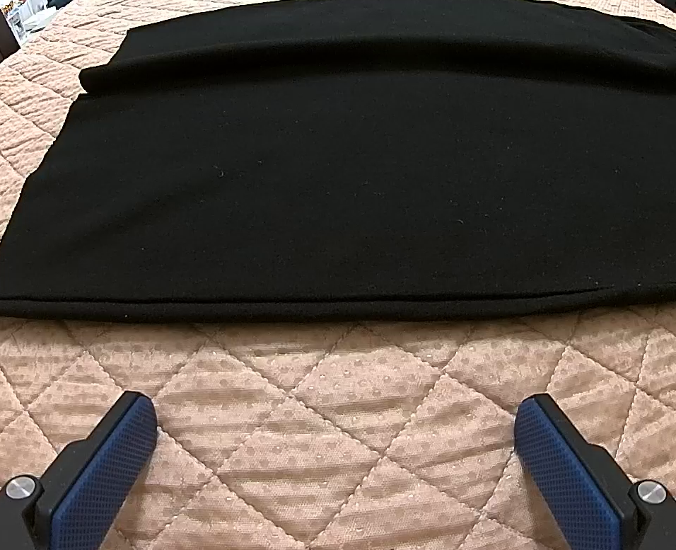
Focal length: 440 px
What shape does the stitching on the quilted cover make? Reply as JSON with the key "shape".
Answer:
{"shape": "diamond"}
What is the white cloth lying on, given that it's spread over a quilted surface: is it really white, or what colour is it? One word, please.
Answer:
Black
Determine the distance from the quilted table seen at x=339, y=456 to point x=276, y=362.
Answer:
3.3 cm
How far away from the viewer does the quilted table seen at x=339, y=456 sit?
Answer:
10.7 cm
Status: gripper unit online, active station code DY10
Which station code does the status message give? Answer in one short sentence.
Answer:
The active station code is DY10.
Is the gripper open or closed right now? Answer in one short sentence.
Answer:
The gripper is open.
